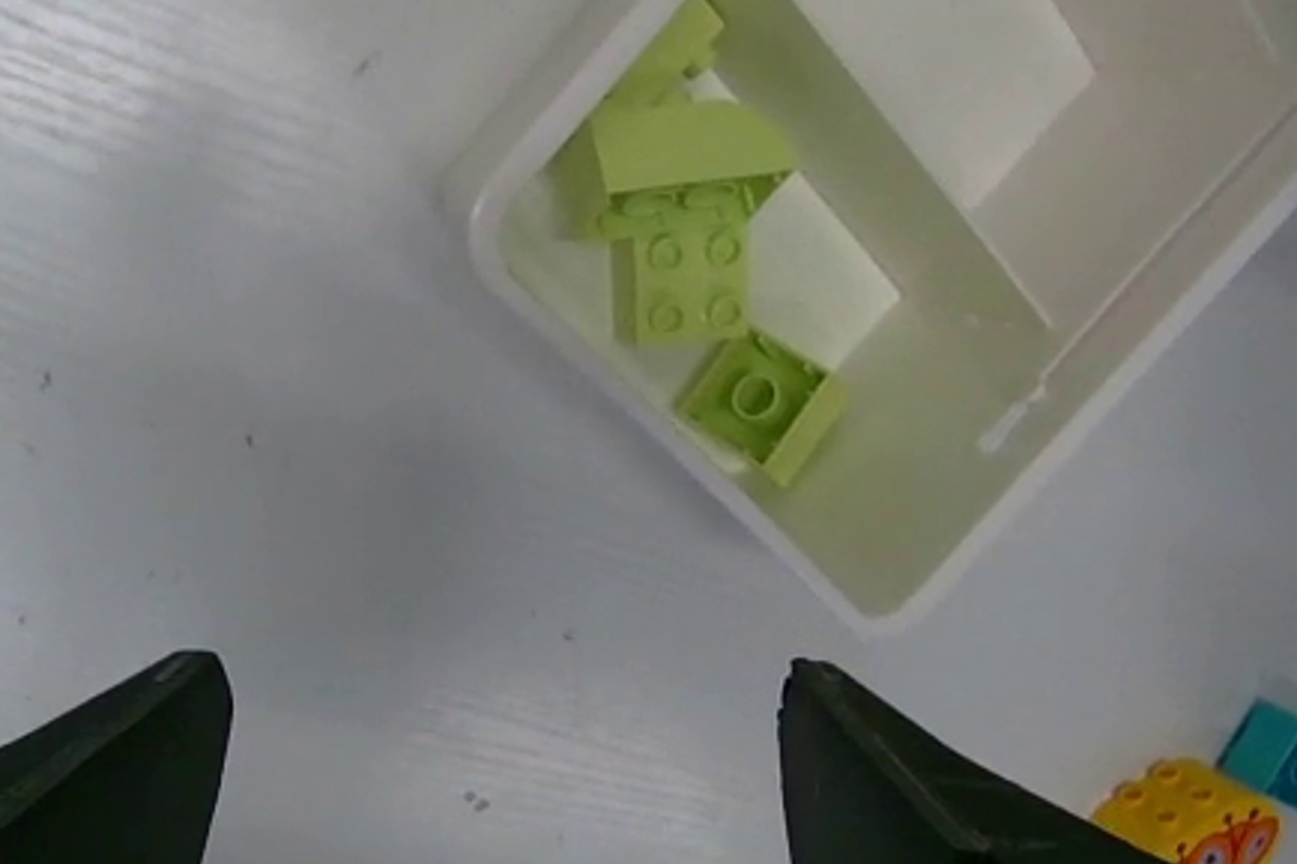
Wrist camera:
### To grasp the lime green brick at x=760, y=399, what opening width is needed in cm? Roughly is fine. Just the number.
4

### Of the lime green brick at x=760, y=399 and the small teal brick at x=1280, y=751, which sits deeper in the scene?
small teal brick

